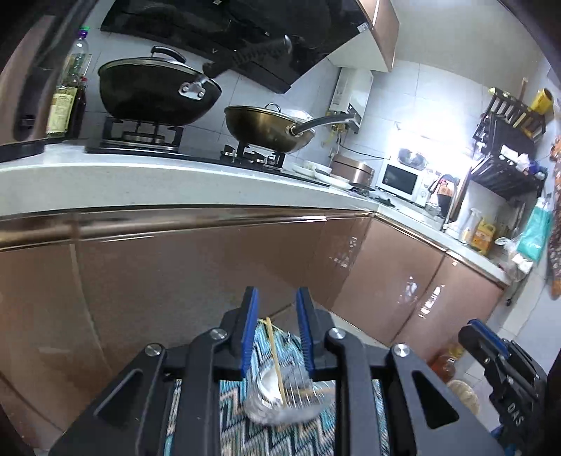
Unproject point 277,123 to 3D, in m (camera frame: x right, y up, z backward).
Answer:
(-0.001, 0.326, -0.566)

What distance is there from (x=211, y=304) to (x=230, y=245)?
125 millimetres

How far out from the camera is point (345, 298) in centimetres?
120.4

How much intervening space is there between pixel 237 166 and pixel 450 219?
1.48 metres

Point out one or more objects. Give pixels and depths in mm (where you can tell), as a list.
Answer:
- wooden chopstick (275, 361)
- blue zigzag cloth (238, 421)
- wire rack (280, 400)
- white spoon (268, 380): 255 mm

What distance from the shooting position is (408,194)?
1.35 m

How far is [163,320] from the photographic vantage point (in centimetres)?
29.7

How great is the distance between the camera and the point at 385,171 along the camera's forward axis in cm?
144.5

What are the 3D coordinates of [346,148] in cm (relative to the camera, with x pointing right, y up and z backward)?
(56.8, 71.7, -159.4)

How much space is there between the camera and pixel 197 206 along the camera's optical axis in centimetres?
26.7

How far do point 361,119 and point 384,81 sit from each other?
1.632 ft

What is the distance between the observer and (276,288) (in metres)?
0.55

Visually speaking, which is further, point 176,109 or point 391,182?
point 391,182

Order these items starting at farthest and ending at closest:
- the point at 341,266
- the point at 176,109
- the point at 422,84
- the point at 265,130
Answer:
the point at 422,84 → the point at 341,266 → the point at 265,130 → the point at 176,109

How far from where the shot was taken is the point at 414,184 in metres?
1.30

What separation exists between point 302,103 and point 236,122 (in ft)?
2.33

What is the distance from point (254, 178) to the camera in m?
0.32

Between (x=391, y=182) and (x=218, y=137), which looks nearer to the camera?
(x=218, y=137)
